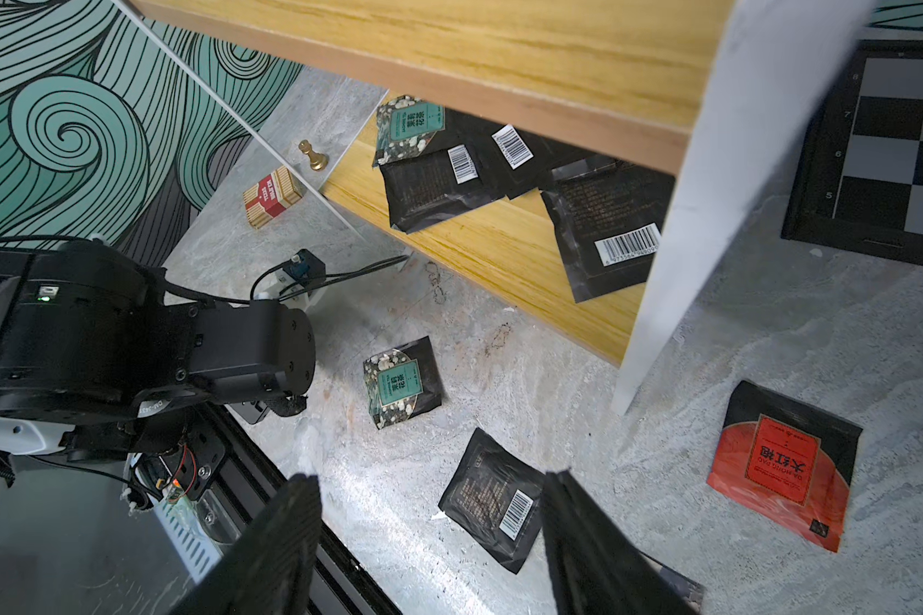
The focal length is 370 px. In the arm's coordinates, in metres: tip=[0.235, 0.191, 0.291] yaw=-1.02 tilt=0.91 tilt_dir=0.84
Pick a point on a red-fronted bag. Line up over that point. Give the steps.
Red-fronted bag: at (785, 455)
Going straight down, the gripper lands at: (530, 460)
Error right in the image ≈ 0.190 m
Error up in the image ≈ 0.007 m
Image right, in the arm's axes = (cos(yaw), sin(yaw)) = (cos(-1.02), sin(-1.02)) = (0.523, -0.852)
Image up, in the arm's axes = (-sin(yaw), cos(yaw)) = (0.852, 0.523)
Move = error right × image right + error up × image up = 0.190 × (0.523, -0.852) + 0.007 × (0.852, 0.523) = (0.105, -0.158) m
New position = tip + move = (0.235, 0.191) + (0.105, -0.158) = (0.340, 0.033) m
Length of the move = √(0.105² + (-0.158)²) = 0.190 m
Lined up before moving (within 0.02 m)? 0.190 ≥ 0.02, so no
